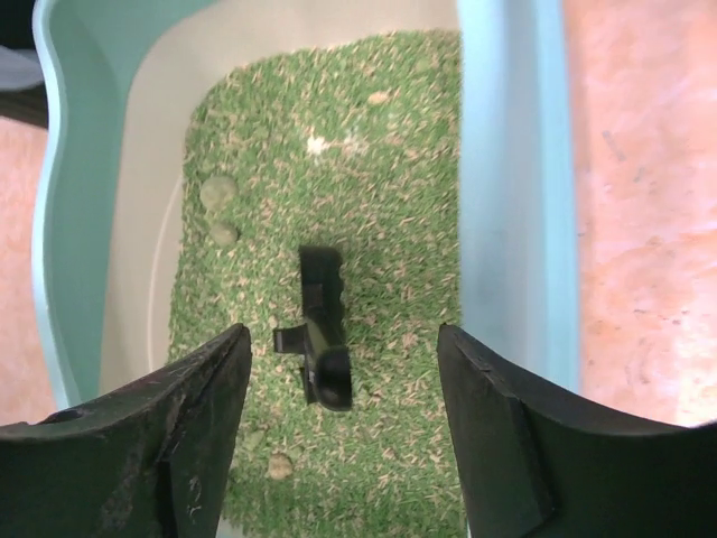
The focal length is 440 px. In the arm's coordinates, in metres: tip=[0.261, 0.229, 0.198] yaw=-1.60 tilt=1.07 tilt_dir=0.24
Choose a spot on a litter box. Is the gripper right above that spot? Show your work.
Litter box: at (130, 66)
Where the gripper would land: (347, 332)
Gap right in the image ~ -0.226 m
Gap up in the image ~ 0.200 m
Image right, in the arm's axes = (cos(yaw), sin(yaw)) = (cos(-1.60), sin(-1.60)) = (-0.029, -1.000)
Image up, in the arm's axes = (-sin(yaw), cos(yaw)) = (1.000, -0.029)
Move = gap right * image right + gap up * image up = -0.226 * (-0.029, -1.000) + 0.200 * (1.000, -0.029) = (0.207, 0.220) m
Goal = tip + move = (0.261, 0.229) + (0.207, 0.220) = (0.468, 0.449) m
Length of the move = sqrt(0.207**2 + 0.220**2) = 0.302 m
Lined up (within 0.02 m)? 0.302 >= 0.02, so no
